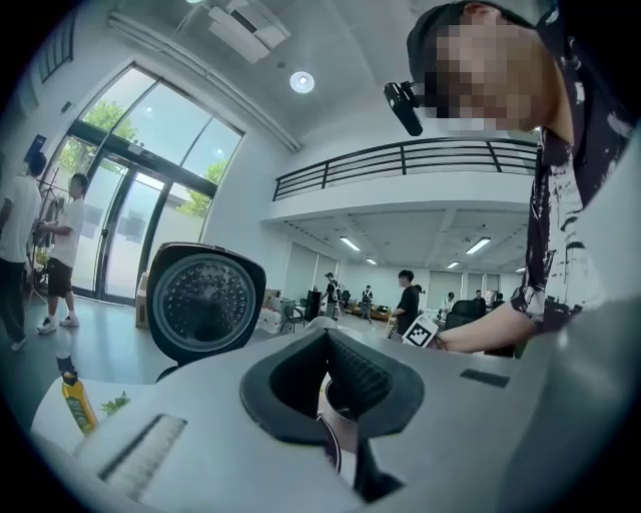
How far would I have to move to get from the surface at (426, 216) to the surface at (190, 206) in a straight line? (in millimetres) 4579 millimetres
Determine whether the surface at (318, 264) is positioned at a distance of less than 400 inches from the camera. yes
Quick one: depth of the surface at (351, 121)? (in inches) 117.2 inches
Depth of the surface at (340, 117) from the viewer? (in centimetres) 308.3 centimetres
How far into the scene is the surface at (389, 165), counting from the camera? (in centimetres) 228.1 centimetres
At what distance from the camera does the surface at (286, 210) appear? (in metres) 3.065 metres
